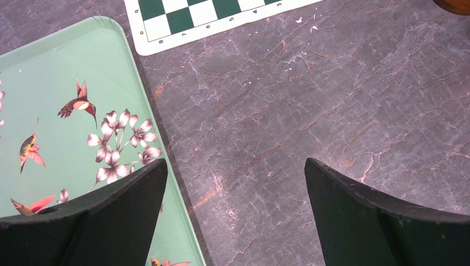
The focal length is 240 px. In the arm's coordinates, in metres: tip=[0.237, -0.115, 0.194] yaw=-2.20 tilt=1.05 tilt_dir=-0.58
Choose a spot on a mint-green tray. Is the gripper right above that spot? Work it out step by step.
Mint-green tray: at (55, 83)
Where the gripper would land: (249, 169)
Offset right in the image ≈ -0.293 m
Offset up in the image ≈ 0.132 m
Image right, in the arm's axes = (cos(yaw), sin(yaw)) = (cos(-2.20), sin(-2.20)) = (-0.589, -0.808)
Image up, in the arm's axes = (-sin(yaw), cos(yaw)) = (0.808, -0.589)
Move = offset right × image right + offset up × image up = -0.293 × (-0.589, -0.808) + 0.132 × (0.808, -0.589) = (0.279, 0.159) m
Target = tip + move = (0.237, -0.115) + (0.279, 0.159) = (0.516, 0.044) m
Length of the move = √(0.279² + 0.159²) = 0.321 m
Lined up (within 0.02 m)? 0.321 ≥ 0.02, so no
